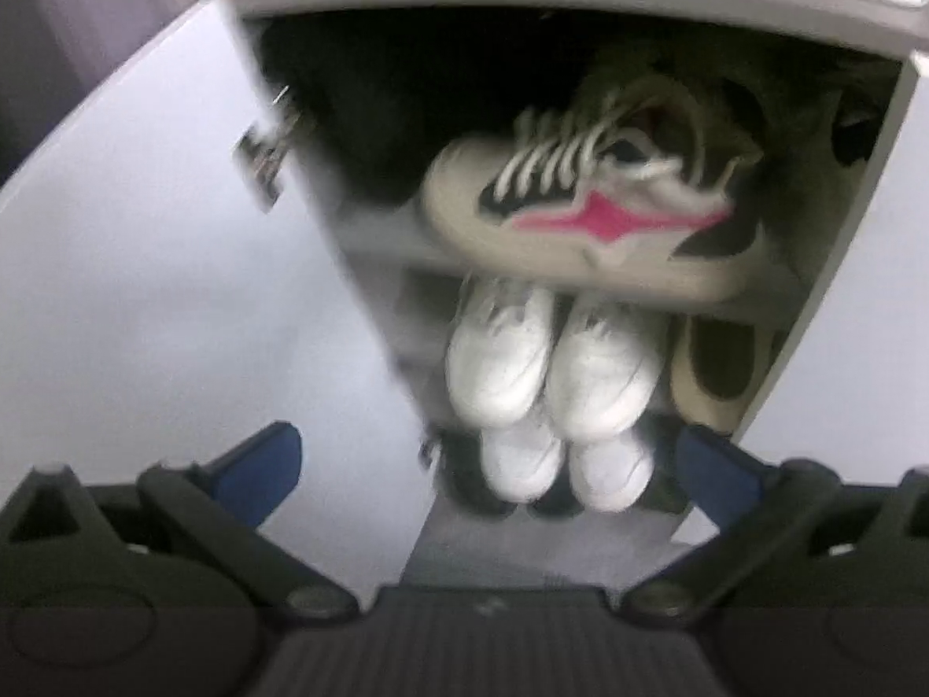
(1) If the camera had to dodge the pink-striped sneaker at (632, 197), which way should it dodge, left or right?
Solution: left
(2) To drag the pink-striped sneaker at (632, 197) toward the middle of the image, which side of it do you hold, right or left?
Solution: left
